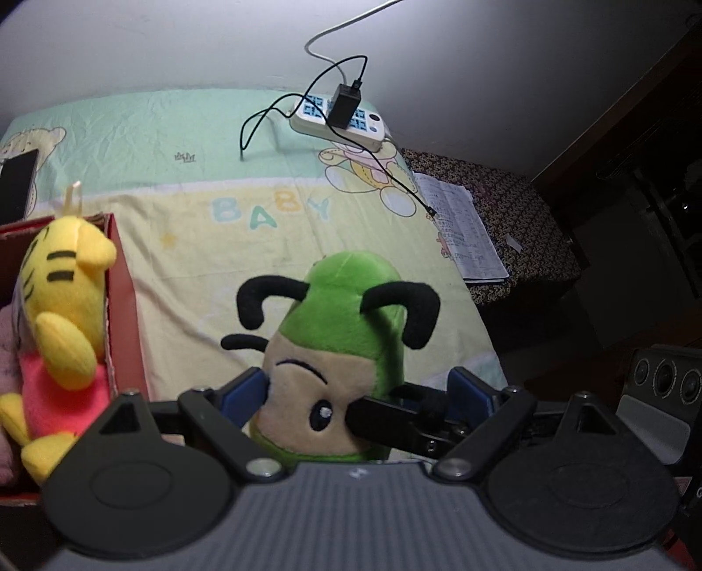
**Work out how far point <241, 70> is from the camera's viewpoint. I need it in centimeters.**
46.1 centimeters from the camera.

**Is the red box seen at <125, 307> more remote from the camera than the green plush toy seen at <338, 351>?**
Yes

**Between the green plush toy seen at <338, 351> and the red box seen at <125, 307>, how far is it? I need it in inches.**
About 7.6 inches, straight-line.

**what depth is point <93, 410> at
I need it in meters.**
The camera is 0.123 meters from point <93, 410>.

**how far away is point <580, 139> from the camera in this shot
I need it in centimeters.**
Maybe 97.1 centimeters.

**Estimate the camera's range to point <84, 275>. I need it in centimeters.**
Roughly 12.7 centimeters from the viewpoint.

